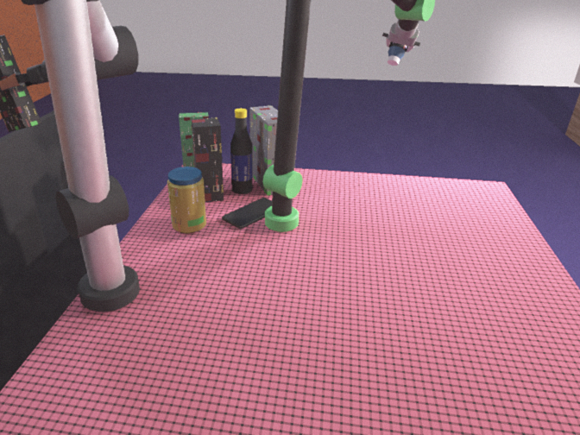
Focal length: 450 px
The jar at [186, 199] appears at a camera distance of 40.3 inches.
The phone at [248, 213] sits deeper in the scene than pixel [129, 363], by 17.0 inches.
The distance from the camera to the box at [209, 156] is 45.4 inches.
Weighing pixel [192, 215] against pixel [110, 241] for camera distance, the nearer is pixel [110, 241].
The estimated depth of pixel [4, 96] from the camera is 34.4 inches.
